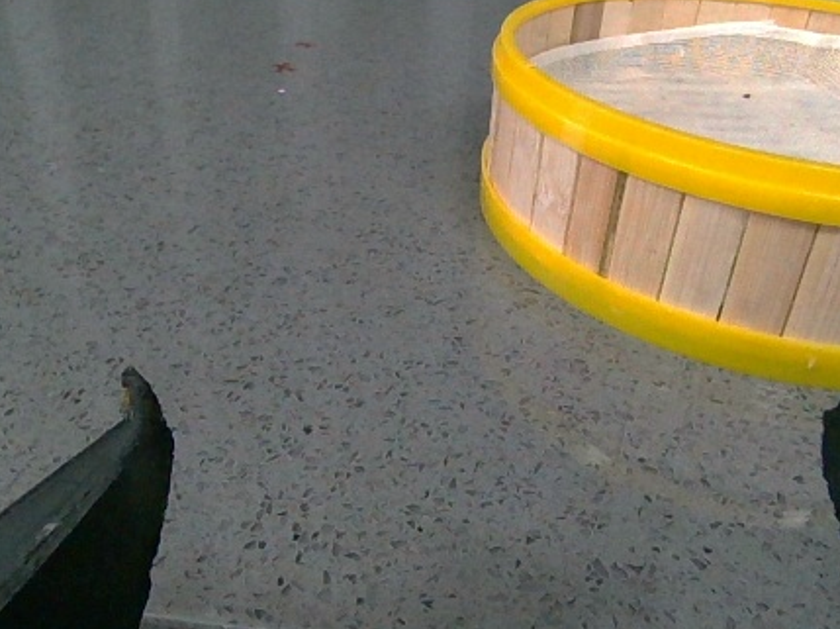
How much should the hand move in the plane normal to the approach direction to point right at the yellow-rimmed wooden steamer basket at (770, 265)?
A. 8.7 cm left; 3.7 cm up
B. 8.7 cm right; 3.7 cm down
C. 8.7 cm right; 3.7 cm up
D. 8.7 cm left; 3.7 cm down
B
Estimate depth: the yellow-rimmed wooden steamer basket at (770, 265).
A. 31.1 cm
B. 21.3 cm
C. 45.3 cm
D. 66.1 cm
B
